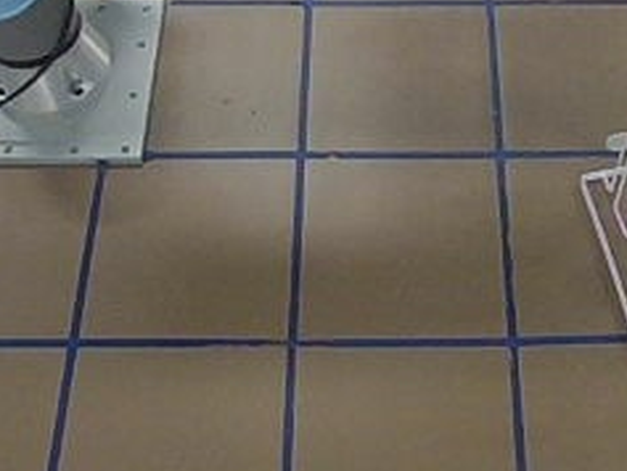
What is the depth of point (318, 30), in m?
1.275
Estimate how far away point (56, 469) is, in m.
0.998
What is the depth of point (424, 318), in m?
1.076
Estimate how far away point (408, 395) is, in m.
1.033
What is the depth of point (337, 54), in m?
1.257
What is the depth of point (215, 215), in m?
1.145
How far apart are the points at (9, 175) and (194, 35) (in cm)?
29.2
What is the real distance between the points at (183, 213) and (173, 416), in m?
0.245
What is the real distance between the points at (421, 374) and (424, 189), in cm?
23.0
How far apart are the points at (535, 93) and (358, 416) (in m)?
0.465
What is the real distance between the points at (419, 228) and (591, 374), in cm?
25.3
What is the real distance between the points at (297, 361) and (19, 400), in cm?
29.5
